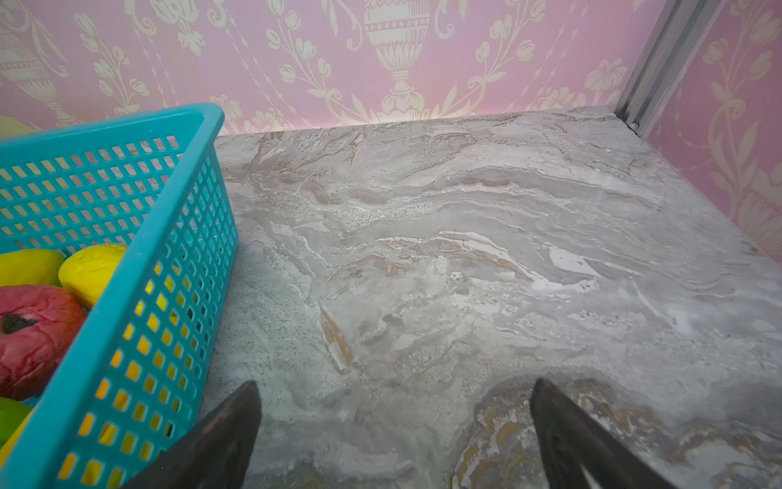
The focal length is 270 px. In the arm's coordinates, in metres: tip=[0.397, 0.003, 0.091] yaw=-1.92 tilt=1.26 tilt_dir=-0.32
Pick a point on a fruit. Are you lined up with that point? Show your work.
Fruit: at (88, 269)
Spot straight below the gripper: (403, 444)
Offset right in the picture ≈ -0.208 m
Offset up in the picture ≈ 0.088 m
Picture right, in the arm's axes = (cos(yaw), sin(yaw)) = (cos(-1.92), sin(-1.92)) = (-0.342, -0.940)
Picture up, in the arm's axes = (-sin(yaw), cos(yaw)) = (0.940, -0.342)
Move = offset right × picture right + offset up × picture up = -0.208 × (-0.342, -0.940) + 0.088 × (0.940, -0.342) = (0.154, 0.165) m
Target = tip + move = (0.397, 0.003) + (0.154, 0.165) = (0.551, 0.168) m
Distance to move = √(0.154² + 0.165²) = 0.226 m
Lined up (within 0.02 m)? 0.226 ≥ 0.02, so no
